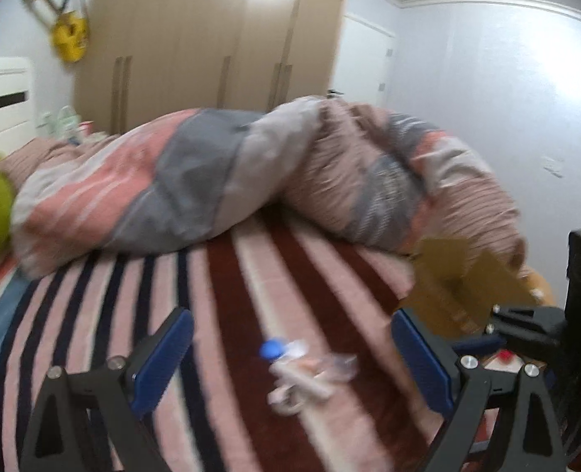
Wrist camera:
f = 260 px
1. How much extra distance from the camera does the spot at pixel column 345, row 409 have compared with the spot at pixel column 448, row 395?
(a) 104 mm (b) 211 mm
b
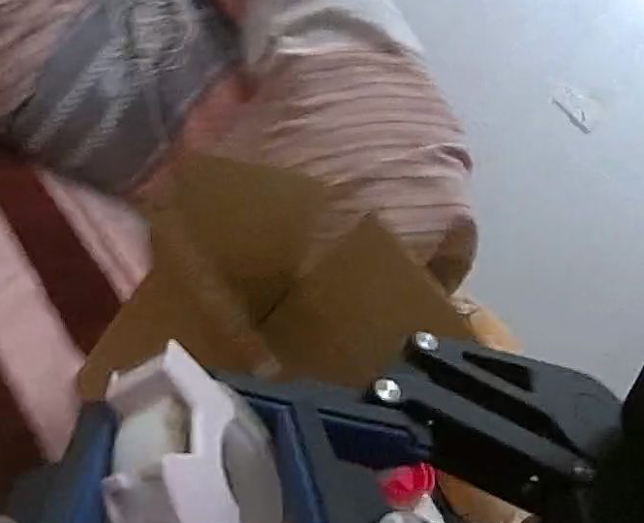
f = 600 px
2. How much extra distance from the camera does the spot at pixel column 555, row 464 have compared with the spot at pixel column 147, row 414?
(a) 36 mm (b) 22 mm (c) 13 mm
a
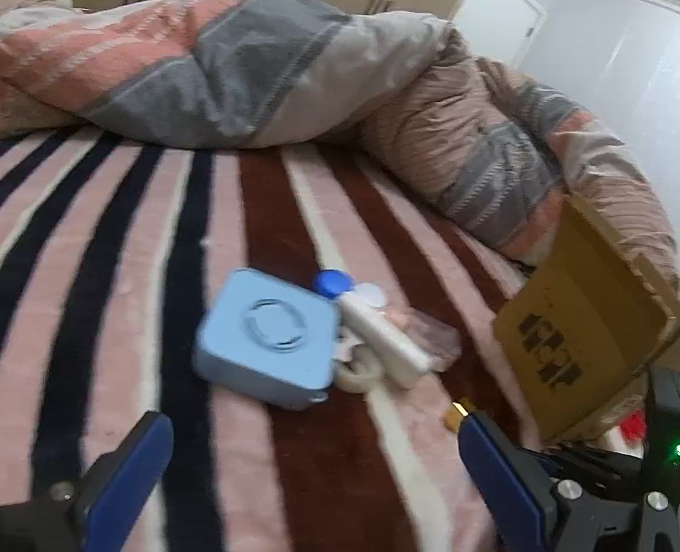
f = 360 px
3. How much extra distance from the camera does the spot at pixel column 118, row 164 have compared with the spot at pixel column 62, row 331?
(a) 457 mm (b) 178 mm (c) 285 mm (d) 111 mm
b
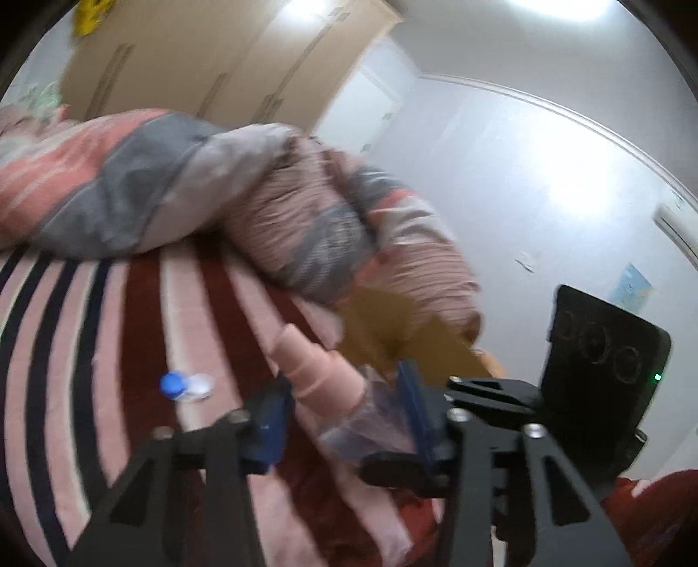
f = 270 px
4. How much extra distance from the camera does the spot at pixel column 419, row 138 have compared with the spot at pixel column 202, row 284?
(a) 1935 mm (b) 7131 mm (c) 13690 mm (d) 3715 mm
a
